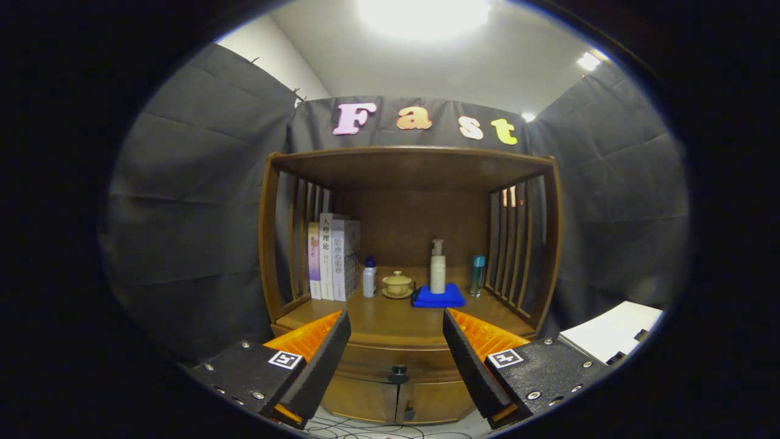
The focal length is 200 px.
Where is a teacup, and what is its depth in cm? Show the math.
Location: (397, 284)
Endpoints: (382, 284), (412, 284)
Apparent span = 412 - 382 = 30 px
Physical span ≈ 8.0 cm
Distance from the camera = focal length × physical span / apparent span = 200 × 8.0 / 30 = 53.3 cm
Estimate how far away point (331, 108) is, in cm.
112.6
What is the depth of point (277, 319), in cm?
31.7
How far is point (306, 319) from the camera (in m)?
0.36
